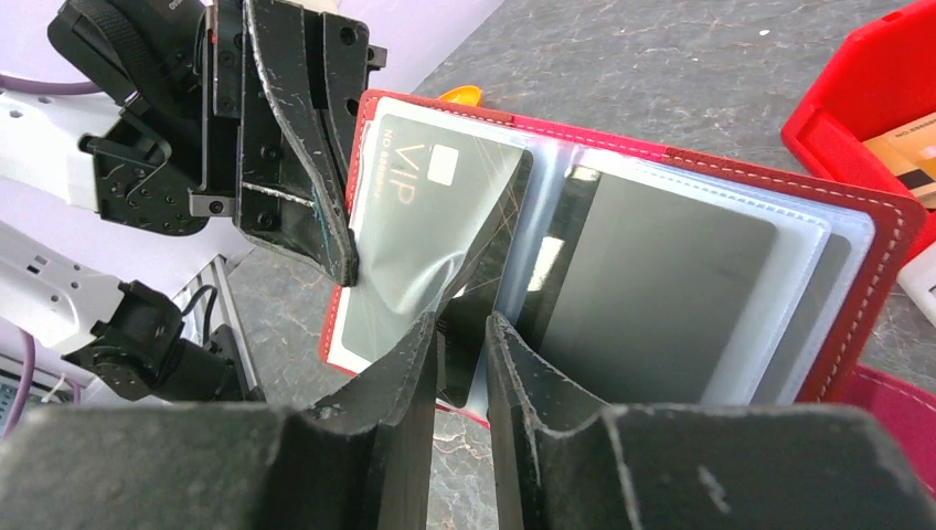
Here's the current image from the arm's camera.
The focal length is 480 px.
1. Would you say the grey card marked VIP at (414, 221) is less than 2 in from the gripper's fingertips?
yes
